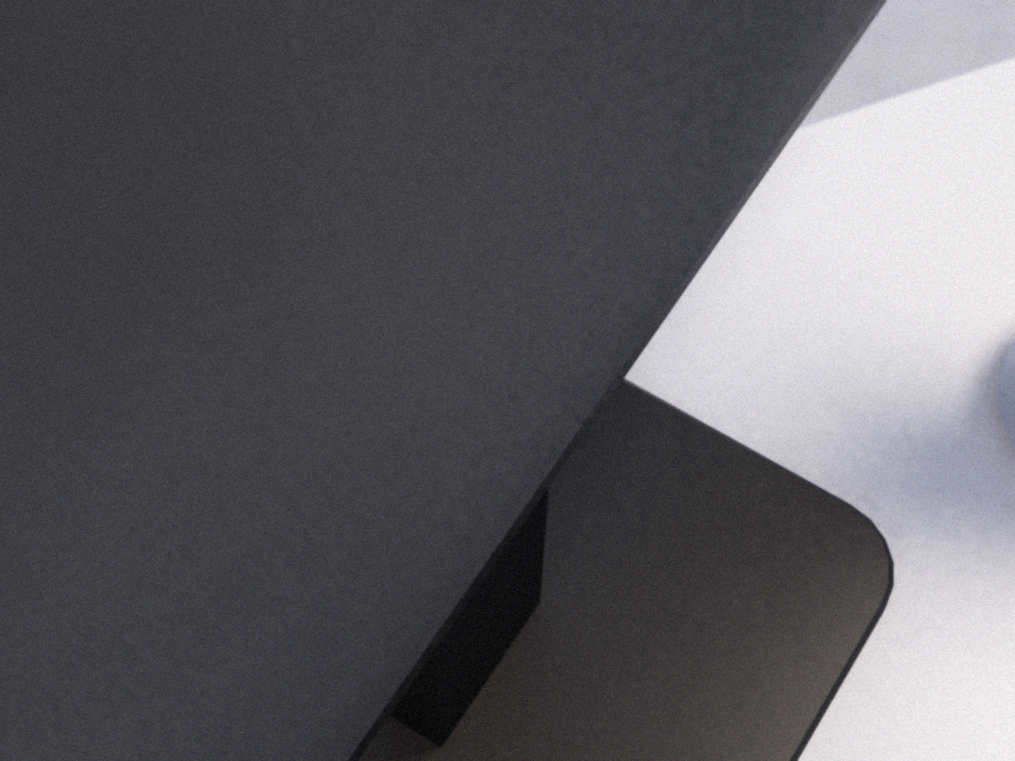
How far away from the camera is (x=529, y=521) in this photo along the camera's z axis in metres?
0.50

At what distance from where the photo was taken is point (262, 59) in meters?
0.20

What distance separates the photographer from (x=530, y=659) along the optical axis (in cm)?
56.1

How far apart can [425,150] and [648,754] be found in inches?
12.77

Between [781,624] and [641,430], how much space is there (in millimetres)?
78

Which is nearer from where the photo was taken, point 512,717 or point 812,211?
point 512,717

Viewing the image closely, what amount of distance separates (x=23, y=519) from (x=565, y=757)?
35.9 centimetres

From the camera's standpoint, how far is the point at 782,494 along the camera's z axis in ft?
1.93

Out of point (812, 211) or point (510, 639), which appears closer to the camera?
point (510, 639)

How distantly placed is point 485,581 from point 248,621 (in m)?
0.19

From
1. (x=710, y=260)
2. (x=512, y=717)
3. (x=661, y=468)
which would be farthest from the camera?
(x=710, y=260)

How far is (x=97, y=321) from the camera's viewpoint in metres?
0.20

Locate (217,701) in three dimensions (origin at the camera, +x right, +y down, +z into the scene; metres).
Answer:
(-0.047, 0.053, 0.304)

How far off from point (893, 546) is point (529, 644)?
0.12m

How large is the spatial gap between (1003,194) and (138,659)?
1.535ft

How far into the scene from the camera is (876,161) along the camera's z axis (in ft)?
2.17

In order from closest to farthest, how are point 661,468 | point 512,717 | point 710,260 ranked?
point 512,717, point 661,468, point 710,260

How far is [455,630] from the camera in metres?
0.48

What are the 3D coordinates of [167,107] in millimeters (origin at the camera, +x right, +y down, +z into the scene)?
(-35, -28, 190)

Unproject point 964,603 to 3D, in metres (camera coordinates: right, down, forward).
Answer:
(0.144, 0.070, 0.582)

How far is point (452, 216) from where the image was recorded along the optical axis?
285 mm

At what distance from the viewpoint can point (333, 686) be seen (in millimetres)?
363

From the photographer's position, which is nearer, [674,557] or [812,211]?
[674,557]
